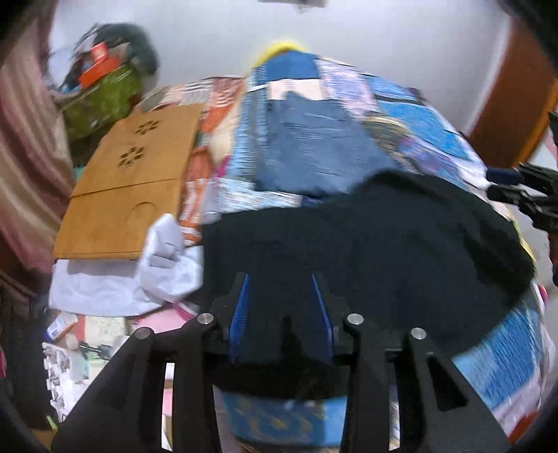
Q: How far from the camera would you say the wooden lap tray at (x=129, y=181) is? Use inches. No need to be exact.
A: Depth: 15 inches.
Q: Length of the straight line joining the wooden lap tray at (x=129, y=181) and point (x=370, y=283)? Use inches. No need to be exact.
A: About 19 inches apart.
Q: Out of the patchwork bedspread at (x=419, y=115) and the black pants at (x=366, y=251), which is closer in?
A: Pretty sure it's the black pants.
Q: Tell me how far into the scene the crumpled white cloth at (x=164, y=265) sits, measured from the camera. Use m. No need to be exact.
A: Estimated at 0.28 meters.
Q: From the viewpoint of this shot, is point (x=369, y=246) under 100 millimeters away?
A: No.
